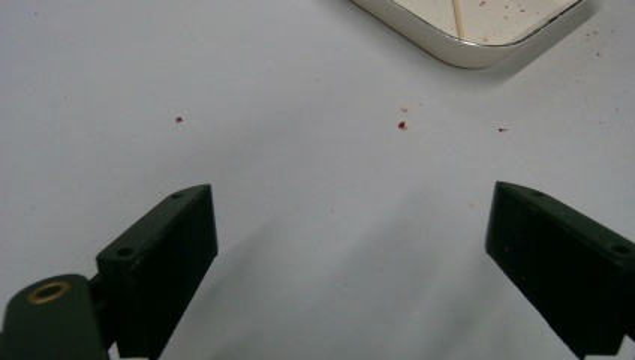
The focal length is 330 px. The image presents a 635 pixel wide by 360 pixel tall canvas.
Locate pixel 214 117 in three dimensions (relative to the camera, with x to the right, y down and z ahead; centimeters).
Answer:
(-4.7, -2.9, 14.9)

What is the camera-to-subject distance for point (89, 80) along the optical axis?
0.519 ft

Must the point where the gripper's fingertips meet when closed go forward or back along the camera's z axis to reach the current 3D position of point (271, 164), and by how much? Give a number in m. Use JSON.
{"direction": "forward", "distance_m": 0.023}

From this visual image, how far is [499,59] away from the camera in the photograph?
0.17 metres

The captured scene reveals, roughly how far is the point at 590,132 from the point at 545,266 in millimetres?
118

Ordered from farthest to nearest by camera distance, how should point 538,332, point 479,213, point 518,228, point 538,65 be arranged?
point 538,65, point 479,213, point 538,332, point 518,228

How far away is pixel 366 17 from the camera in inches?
7.66

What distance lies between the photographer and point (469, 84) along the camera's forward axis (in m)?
0.17

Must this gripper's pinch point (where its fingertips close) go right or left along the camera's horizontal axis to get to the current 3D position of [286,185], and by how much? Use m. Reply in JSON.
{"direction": "left", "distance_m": 0.022}

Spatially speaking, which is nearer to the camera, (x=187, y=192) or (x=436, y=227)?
(x=187, y=192)

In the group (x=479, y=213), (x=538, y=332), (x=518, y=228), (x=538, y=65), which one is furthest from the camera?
(x=538, y=65)

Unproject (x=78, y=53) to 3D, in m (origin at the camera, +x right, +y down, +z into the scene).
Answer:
(-0.125, -0.066, 0.168)

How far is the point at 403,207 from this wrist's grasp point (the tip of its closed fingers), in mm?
28

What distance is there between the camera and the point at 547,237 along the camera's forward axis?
0.238ft

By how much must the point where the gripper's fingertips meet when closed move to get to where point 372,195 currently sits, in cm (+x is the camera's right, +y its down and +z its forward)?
(1.2, -0.1, 1.7)

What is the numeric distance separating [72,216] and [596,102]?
243 mm

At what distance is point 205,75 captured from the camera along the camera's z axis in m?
0.16

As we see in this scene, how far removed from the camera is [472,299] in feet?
0.36

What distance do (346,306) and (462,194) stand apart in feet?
0.22

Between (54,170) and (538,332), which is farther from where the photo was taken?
(54,170)

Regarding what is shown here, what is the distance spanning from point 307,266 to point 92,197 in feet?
0.29

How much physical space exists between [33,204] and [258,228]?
0.09 metres

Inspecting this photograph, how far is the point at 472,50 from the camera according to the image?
156 millimetres

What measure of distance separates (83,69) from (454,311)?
0.651 ft

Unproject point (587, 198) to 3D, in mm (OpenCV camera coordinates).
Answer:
(111, 8, 133)

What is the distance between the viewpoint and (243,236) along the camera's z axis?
11.9cm

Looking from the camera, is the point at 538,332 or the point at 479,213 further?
the point at 479,213
